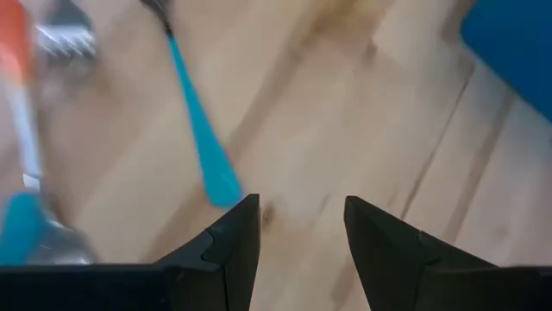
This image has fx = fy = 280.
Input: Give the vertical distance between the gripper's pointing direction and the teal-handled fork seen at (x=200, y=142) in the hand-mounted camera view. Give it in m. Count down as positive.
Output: -0.005
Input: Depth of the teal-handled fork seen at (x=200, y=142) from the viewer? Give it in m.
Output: 0.175
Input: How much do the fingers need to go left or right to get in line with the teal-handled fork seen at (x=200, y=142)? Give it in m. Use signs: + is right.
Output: -0.059
